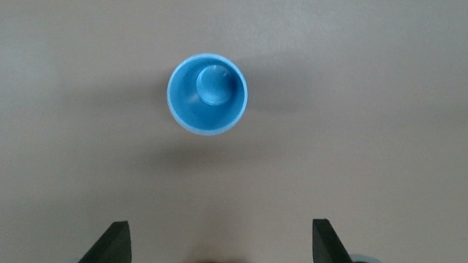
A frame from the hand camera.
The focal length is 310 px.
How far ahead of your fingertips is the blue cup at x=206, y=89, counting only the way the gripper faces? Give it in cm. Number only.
26.9
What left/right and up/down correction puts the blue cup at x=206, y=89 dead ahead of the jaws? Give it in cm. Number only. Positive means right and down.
-3.5, -6.1
